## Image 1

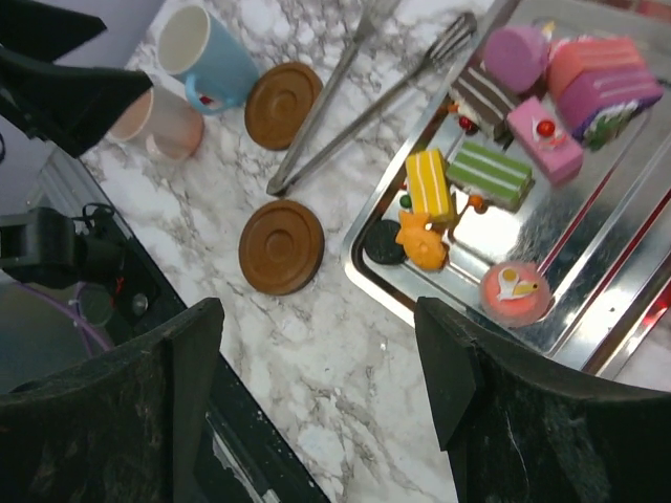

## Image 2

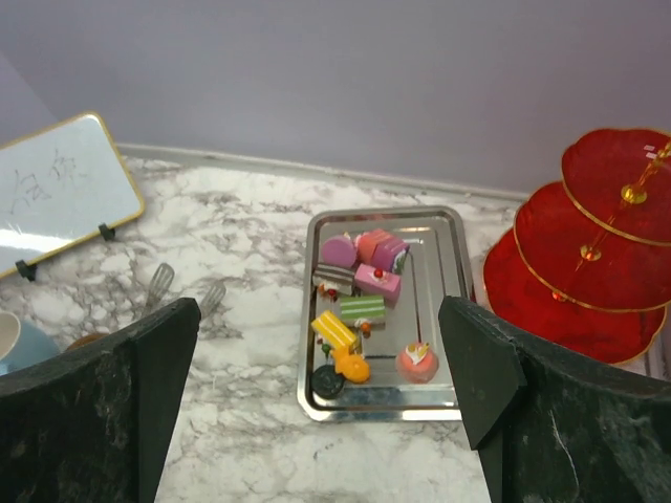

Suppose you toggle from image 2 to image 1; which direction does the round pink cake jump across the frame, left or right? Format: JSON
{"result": "right"}

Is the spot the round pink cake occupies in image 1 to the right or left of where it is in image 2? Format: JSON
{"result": "right"}

